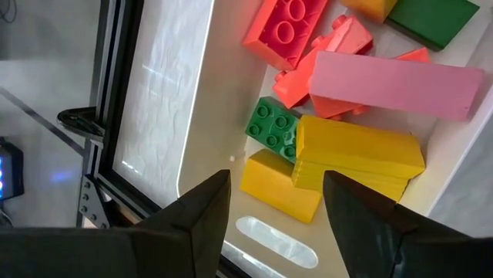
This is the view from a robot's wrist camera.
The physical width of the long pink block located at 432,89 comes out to 0.024 m.
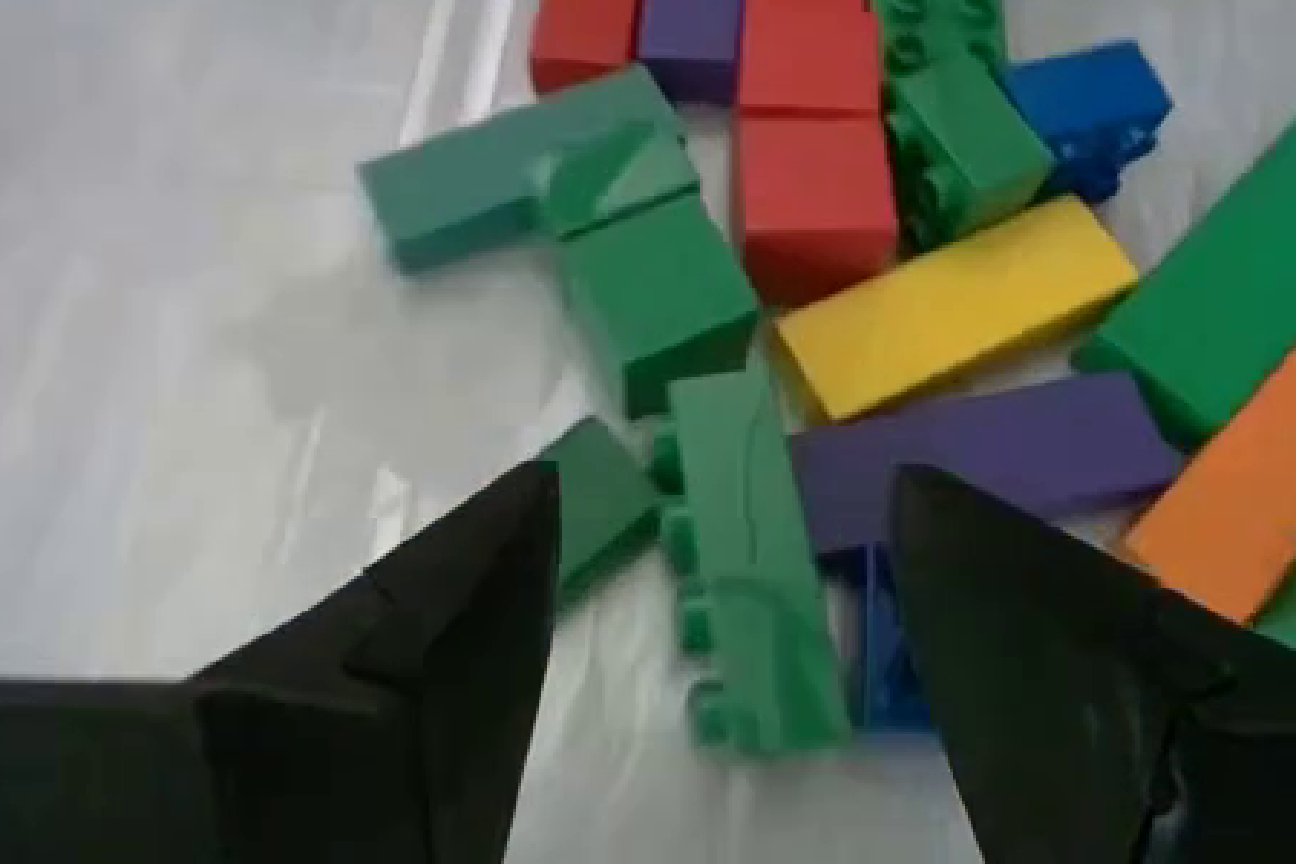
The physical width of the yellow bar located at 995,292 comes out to 0.024 m.
